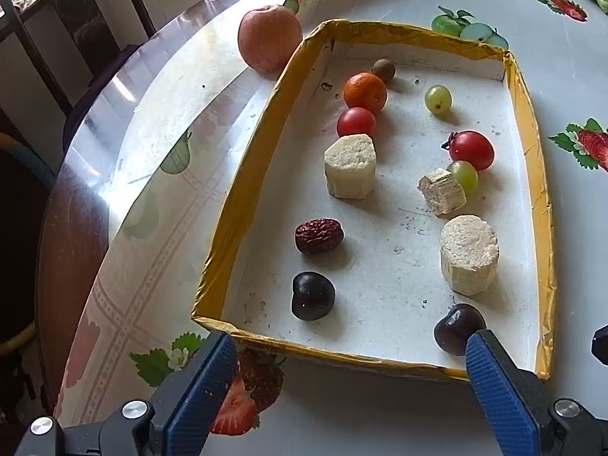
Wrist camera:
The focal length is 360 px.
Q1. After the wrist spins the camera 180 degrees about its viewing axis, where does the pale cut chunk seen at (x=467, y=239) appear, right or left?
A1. left

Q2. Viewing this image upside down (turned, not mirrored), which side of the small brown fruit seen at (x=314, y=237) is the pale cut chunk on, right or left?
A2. left

